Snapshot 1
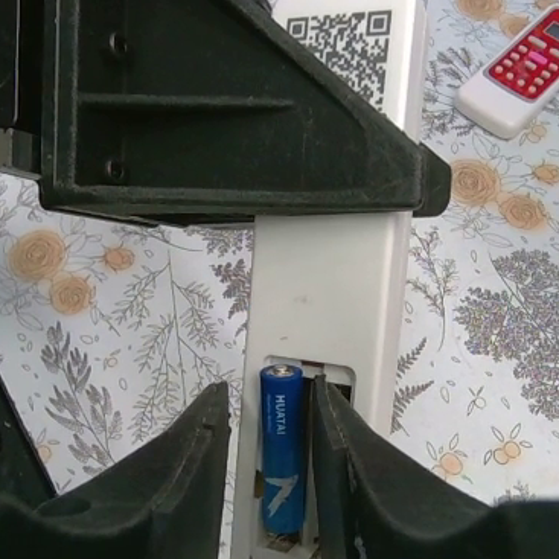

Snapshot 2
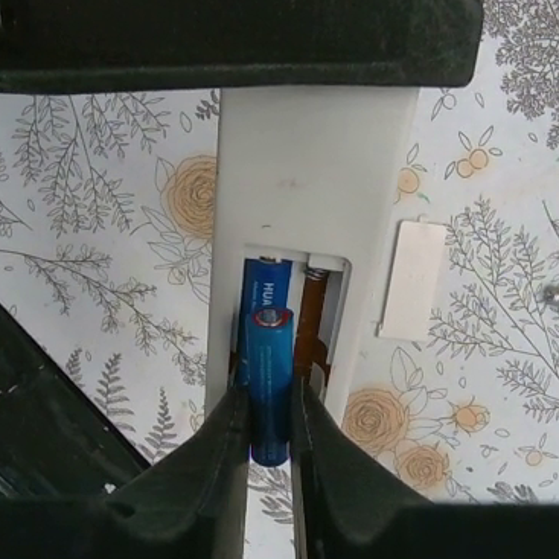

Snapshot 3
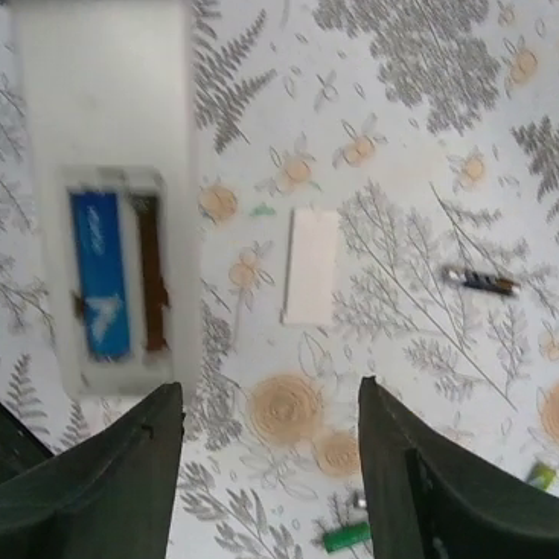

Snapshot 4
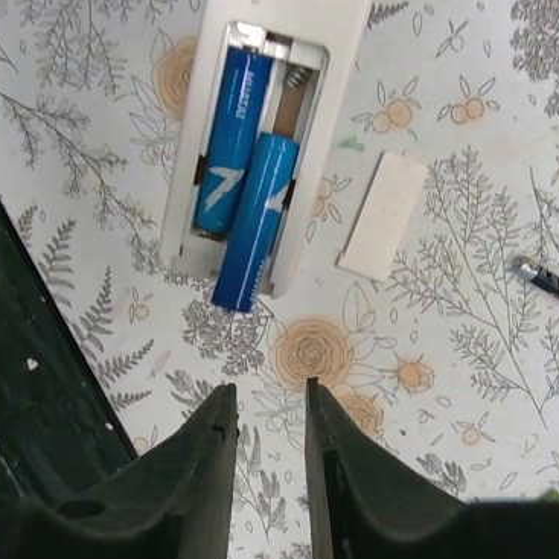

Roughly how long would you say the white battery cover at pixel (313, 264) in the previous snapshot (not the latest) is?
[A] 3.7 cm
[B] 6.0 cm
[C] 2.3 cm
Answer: [B] 6.0 cm
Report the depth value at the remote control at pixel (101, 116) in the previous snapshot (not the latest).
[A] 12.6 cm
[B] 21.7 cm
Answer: [A] 12.6 cm
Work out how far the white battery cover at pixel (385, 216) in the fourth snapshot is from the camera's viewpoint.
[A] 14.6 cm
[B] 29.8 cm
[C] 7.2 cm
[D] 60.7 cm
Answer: [B] 29.8 cm
